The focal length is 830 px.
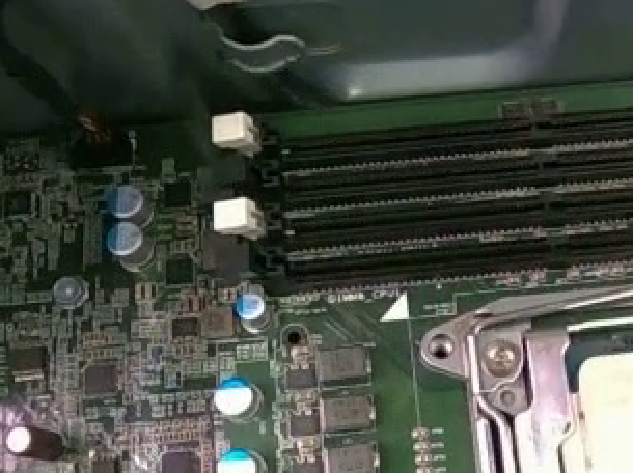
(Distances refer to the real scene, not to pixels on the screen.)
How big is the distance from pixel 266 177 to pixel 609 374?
86mm

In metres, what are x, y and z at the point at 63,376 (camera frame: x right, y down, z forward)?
(-0.055, 0.031, 0.191)

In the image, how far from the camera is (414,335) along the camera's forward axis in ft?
0.60

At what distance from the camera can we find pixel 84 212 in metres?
0.20

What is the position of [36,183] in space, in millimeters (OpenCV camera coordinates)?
(-66, -12, 209)

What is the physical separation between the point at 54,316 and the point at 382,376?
0.08 metres

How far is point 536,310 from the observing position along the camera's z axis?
177 mm

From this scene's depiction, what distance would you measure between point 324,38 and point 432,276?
5.9 cm

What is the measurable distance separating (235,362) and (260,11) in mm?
75

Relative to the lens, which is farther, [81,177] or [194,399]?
[81,177]

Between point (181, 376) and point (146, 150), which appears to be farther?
point (146, 150)

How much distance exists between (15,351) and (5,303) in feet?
0.04

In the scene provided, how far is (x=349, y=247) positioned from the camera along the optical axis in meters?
0.19

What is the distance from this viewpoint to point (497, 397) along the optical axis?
0.17m

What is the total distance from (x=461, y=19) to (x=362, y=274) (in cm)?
6.1

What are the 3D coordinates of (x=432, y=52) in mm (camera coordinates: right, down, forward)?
(28, -43, 196)

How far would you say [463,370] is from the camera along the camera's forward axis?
177 millimetres

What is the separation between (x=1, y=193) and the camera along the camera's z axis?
20.9 cm

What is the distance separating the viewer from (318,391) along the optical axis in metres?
0.18

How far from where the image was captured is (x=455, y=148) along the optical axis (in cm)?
19.5
